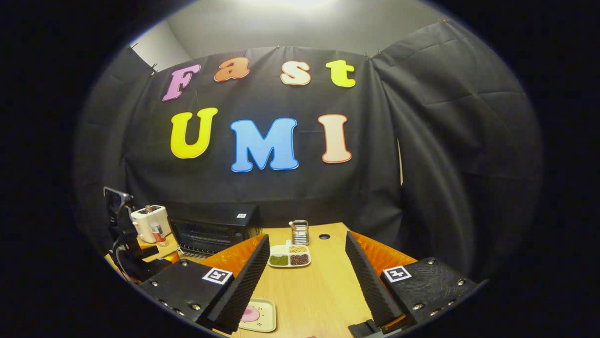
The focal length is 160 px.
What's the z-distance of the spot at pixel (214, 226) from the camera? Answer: Approx. 43.0 centimeters.
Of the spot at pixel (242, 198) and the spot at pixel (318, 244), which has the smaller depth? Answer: The spot at pixel (318, 244).
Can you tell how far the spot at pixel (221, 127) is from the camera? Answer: Approx. 72.8 centimeters.
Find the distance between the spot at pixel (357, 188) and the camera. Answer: Approx. 79.9 centimeters.
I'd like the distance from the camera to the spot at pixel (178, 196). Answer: Approx. 70.8 centimeters.
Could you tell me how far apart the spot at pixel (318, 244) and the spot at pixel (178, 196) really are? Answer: Approx. 81.4 centimeters.
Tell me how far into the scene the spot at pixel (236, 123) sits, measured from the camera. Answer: Approx. 73.0 centimeters.
